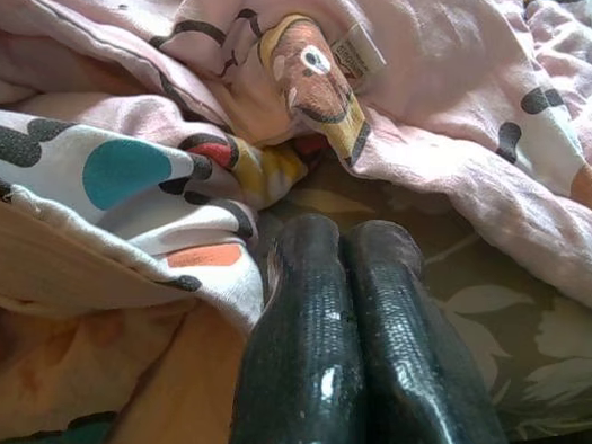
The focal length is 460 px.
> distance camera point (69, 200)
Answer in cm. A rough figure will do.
15 cm.
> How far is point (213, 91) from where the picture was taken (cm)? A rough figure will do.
22 cm.
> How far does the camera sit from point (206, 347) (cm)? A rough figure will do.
19 cm.
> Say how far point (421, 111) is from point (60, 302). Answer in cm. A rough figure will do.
16 cm.
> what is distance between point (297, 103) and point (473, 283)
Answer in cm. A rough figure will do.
12 cm.
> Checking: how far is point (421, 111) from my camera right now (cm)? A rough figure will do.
21 cm.
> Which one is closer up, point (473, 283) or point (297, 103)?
Point (297, 103).
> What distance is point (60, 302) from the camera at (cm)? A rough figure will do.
15 cm.
